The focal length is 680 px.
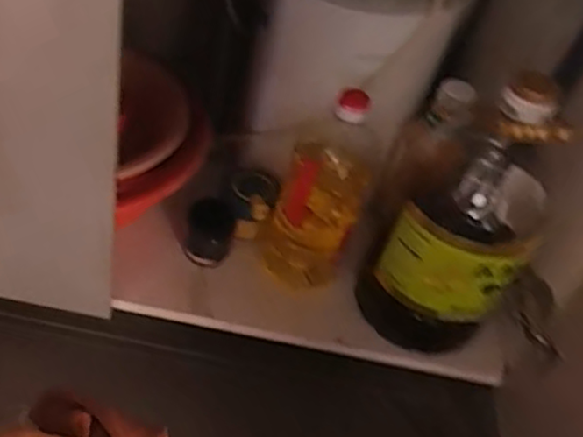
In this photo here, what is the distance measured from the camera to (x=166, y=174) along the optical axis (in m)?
0.808

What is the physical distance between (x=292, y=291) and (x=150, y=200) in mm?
225

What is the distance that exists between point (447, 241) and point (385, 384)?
0.278 m

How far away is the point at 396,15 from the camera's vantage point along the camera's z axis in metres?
0.806

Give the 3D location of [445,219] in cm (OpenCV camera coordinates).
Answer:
(15.2, 0.0, 74.5)

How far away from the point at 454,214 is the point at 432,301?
4.59 inches

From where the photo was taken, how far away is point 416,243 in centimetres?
76.8

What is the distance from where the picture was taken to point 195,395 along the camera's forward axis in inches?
35.24

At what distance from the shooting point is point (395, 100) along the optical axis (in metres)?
0.876

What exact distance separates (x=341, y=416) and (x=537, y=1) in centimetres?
58.6

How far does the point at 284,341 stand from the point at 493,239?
11.11 inches

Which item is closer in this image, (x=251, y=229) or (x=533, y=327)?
(x=533, y=327)

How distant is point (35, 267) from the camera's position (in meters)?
0.791

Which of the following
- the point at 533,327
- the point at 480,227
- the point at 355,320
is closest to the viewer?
the point at 480,227

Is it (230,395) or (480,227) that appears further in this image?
(230,395)

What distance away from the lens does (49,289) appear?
81.2cm

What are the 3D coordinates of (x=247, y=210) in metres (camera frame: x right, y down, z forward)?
(-0.058, -0.010, 0.885)

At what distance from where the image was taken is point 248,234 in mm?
934

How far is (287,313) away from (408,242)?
0.205 m

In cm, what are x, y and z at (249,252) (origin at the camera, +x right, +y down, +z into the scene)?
(-5.8, 4.5, 91.8)

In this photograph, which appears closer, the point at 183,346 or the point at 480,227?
the point at 480,227

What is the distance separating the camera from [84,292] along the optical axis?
32.32 inches

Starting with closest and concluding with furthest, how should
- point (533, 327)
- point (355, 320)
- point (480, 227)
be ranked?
point (480, 227) → point (533, 327) → point (355, 320)
